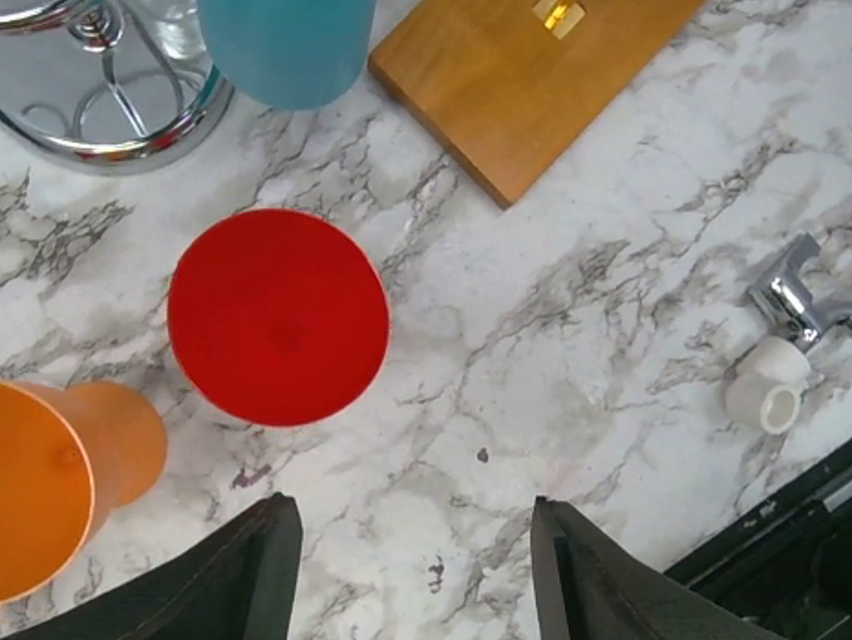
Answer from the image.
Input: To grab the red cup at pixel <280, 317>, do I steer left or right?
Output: left
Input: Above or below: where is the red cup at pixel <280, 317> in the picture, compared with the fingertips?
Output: above
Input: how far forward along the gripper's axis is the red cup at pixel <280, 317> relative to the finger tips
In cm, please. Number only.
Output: 13.2
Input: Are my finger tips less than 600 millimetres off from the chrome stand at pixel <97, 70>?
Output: yes
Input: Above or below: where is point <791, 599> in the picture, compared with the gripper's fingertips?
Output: below
